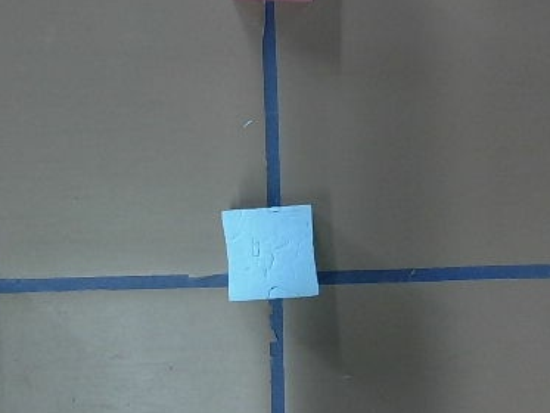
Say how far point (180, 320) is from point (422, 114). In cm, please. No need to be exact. About 23 centimetres
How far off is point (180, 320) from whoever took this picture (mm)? About 502 millimetres
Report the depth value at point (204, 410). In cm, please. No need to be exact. About 50 centimetres
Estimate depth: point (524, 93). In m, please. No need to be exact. About 0.50 metres
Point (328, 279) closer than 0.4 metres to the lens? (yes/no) No
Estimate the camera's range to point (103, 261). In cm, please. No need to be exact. About 50 centimetres
